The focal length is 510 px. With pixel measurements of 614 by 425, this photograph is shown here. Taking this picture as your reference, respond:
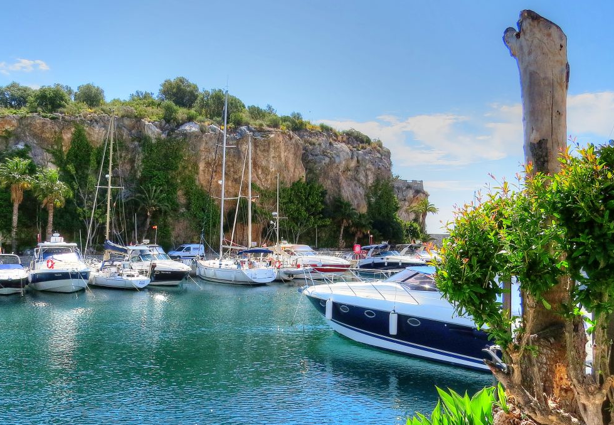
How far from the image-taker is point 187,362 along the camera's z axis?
48.3 feet

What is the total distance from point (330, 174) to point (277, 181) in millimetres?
8714

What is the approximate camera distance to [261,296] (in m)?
29.0

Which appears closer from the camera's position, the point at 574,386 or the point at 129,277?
the point at 574,386

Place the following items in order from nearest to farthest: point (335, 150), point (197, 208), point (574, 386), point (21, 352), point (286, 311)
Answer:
point (574, 386)
point (21, 352)
point (286, 311)
point (197, 208)
point (335, 150)

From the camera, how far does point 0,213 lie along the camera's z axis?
41.1 metres

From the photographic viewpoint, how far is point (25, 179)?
37.5 meters

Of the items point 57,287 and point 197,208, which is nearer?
point 57,287

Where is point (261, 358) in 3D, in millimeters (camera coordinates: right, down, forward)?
(-1356, 4328, 15214)

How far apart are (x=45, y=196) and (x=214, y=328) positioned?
1009 inches

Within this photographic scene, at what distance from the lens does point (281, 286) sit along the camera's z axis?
1346 inches

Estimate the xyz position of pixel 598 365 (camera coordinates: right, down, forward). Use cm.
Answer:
(204, 108, 375)

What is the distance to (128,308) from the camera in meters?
23.9

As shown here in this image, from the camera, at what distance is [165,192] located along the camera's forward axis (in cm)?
4918

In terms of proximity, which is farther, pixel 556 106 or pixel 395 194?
pixel 395 194

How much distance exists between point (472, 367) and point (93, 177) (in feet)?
137

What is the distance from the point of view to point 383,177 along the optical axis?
6627 cm

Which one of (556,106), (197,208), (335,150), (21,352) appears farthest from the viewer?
(335,150)

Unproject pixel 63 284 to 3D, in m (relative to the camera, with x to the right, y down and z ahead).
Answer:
(-13.45, 3.97, 27.64)

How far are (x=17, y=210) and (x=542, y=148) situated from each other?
138 ft

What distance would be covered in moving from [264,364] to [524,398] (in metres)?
11.3

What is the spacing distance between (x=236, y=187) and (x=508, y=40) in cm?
4999

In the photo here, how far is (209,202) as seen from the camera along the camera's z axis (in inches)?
2017
